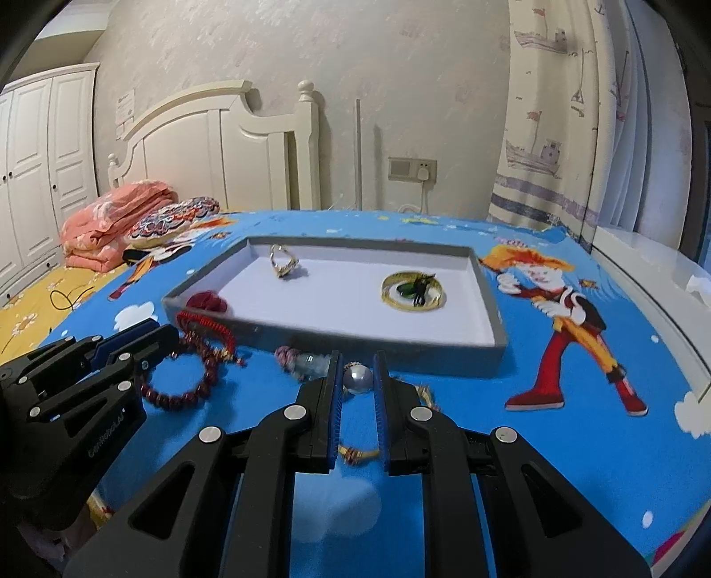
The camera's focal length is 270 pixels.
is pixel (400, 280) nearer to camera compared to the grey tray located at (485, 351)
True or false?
False
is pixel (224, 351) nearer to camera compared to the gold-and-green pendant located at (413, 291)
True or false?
True
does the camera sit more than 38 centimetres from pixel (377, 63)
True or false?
True
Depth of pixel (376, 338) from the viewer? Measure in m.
Maybe 0.171 metres.
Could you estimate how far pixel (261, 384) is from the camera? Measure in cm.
Pixel (261, 384) sits about 17.8 centimetres away.
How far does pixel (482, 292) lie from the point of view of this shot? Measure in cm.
Approximately 23.6 centimetres.
